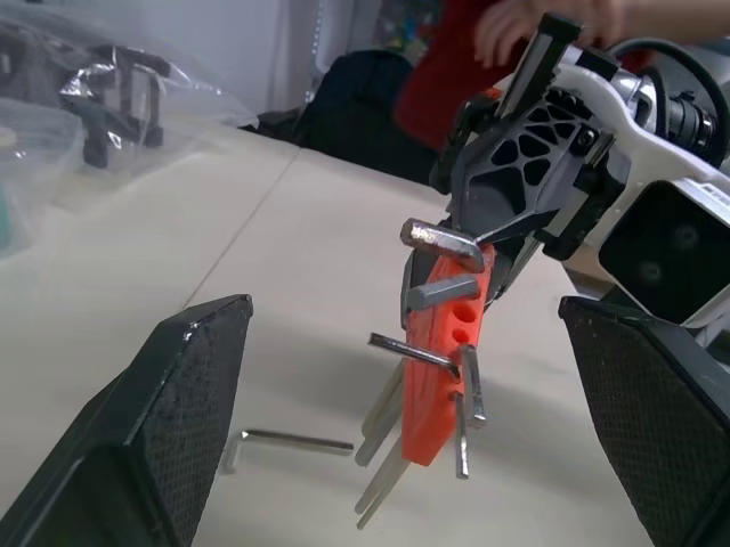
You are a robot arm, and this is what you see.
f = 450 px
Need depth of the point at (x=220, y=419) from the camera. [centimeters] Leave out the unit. 8.0
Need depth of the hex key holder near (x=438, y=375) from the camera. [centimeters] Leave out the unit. 10.0
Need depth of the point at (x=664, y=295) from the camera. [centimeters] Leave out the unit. 15.3
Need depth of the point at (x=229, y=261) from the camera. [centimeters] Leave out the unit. 38.4
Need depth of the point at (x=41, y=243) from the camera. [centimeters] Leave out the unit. 33.2
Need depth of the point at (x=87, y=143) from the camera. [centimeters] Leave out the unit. 40.1
